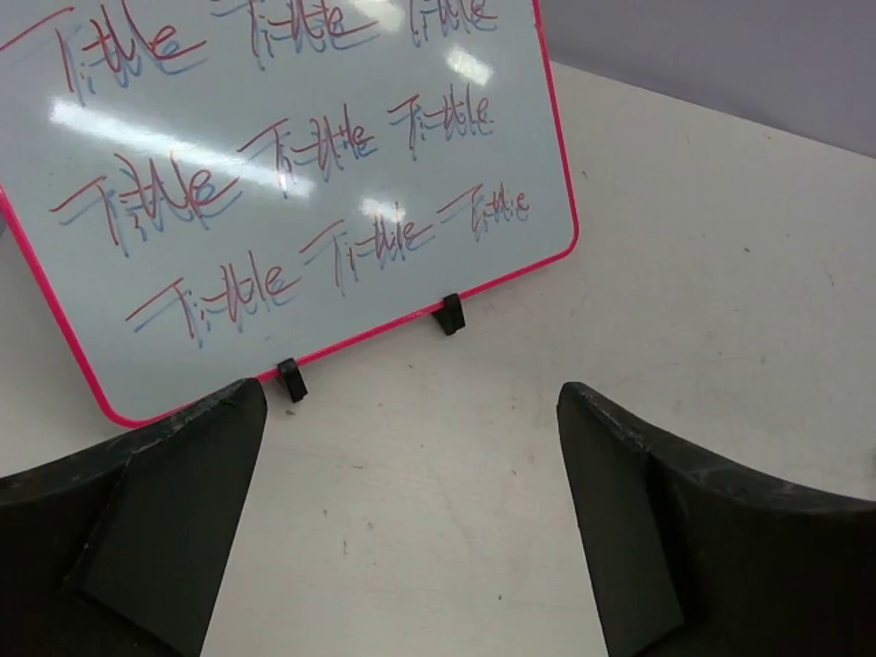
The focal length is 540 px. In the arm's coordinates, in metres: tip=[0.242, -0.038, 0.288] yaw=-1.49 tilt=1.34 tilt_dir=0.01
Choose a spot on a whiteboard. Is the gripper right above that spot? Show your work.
Whiteboard: at (251, 185)
Going straight down, the gripper lands at: (326, 516)
Gap right in the picture ≈ -0.077 m
Gap up in the picture ≈ 0.203 m
Picture right, in the arm's axes = (cos(yaw), sin(yaw)) = (cos(-1.49), sin(-1.49)) = (0.081, -0.997)
Picture up, in the arm's axes = (-sin(yaw), cos(yaw)) = (0.997, 0.081)
Move = gap right * picture right + gap up * picture up = -0.077 * (0.081, -0.997) + 0.203 * (0.997, 0.081) = (0.196, 0.093) m
New position = tip + move = (0.242, -0.038) + (0.196, 0.093) = (0.438, 0.055) m
Length of the move = sqrt(0.196^2 + 0.093^2) = 0.217 m
Lined up (within 0.02 m)? 0.217 >= 0.02, so no
